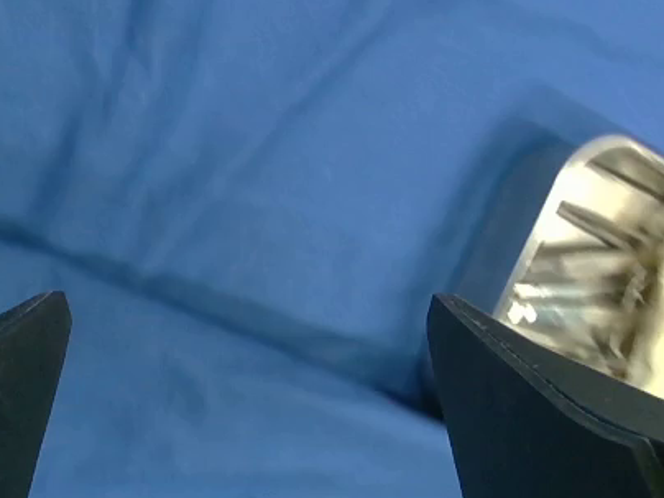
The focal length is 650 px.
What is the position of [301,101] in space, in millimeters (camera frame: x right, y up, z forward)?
(-13, 62, 268)

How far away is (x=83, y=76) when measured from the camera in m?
0.231

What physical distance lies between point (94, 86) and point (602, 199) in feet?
0.834

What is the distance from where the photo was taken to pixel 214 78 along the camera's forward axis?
25.1 cm

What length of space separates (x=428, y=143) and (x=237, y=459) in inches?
6.75

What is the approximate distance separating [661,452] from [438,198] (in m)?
0.248

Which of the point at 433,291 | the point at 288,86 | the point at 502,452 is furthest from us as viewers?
the point at 433,291

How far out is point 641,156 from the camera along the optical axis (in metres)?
0.295

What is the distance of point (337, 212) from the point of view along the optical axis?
0.950 feet

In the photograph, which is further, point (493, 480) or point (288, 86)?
point (288, 86)

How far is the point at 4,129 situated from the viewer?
0.740 ft

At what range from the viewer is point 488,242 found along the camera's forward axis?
0.318m

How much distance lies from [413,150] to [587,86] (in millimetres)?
100

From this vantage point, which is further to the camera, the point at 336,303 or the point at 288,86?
the point at 336,303

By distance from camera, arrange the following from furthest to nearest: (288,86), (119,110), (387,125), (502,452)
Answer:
(387,125) > (288,86) > (119,110) > (502,452)

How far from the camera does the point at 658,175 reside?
12.91 inches

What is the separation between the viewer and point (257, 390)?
29.5cm

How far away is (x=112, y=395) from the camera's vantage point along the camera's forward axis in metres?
0.271

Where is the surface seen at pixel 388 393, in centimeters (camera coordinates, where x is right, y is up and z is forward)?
(2.8, -7.2, 32.6)

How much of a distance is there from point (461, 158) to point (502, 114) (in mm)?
29

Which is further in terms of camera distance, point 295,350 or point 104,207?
point 295,350

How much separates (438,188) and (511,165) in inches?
1.63

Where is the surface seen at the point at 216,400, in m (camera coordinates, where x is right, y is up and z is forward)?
(-0.053, -0.068, 0.290)
